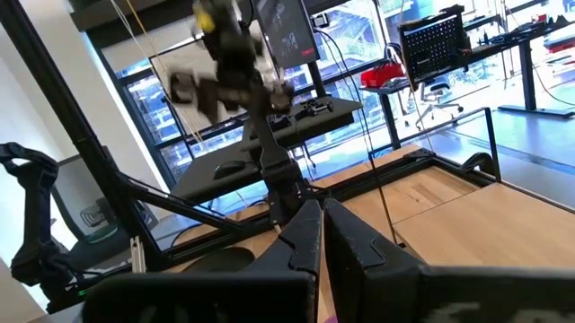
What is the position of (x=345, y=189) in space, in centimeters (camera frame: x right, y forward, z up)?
(13.1, 73.4, -7.0)

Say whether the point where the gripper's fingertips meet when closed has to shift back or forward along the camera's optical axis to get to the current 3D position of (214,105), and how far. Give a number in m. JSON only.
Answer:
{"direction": "forward", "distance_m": 0.313}

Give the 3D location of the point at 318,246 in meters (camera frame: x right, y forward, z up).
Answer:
(0.006, 0.069, -0.020)

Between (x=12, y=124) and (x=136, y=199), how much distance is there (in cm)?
278.7

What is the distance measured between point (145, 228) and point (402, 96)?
3.218 meters

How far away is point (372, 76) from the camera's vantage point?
2576 mm

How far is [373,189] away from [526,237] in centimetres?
36.0

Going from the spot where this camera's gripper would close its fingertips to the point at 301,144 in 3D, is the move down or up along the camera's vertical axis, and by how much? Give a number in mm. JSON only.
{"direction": "up", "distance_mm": 81}

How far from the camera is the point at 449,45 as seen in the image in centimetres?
210.4

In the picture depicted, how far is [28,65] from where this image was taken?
0.543 m

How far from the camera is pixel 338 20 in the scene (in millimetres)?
3253

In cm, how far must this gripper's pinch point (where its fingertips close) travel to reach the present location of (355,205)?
58.2

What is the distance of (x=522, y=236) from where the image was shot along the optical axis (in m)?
0.371

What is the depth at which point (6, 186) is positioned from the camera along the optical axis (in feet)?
7.492

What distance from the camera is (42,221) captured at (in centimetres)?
66.4

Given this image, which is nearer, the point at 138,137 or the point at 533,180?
the point at 533,180

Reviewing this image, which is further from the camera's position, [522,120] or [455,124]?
[455,124]

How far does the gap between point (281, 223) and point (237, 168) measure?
40.7cm

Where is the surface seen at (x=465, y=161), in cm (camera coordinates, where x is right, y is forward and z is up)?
(38.4, 64.3, 0.2)

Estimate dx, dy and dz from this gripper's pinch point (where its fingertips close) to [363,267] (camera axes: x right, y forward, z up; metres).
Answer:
(0.004, -0.049, -0.004)

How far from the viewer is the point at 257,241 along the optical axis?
674 mm

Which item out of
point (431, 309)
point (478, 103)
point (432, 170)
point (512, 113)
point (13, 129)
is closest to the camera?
point (431, 309)

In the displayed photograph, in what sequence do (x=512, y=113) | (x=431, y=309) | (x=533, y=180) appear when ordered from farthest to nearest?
1. (x=512, y=113)
2. (x=533, y=180)
3. (x=431, y=309)

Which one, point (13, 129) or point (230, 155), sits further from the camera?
point (13, 129)

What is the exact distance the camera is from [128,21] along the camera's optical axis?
2.915m

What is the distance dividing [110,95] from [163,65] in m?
0.695

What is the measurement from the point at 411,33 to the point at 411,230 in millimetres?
1972
